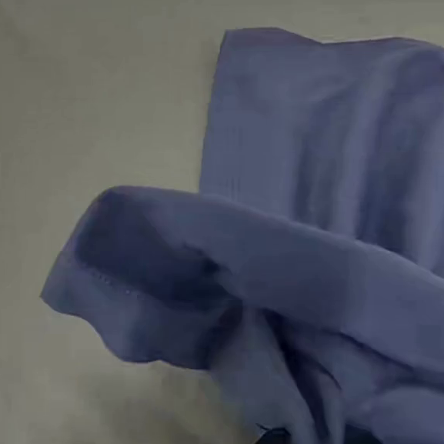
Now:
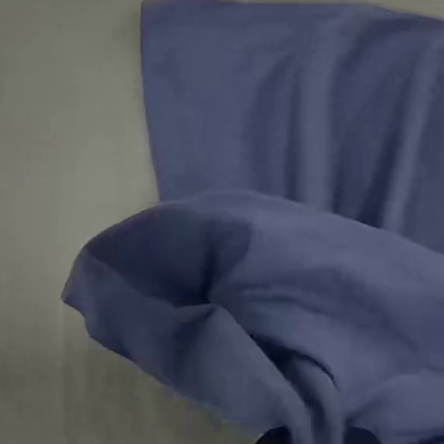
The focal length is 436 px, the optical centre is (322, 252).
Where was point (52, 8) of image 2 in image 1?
out of view
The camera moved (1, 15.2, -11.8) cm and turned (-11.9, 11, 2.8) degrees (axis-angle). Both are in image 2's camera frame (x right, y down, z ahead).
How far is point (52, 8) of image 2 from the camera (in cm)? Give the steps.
In image 1: out of view, so can't triangulate
Estimated depth ≈ 25.3 cm
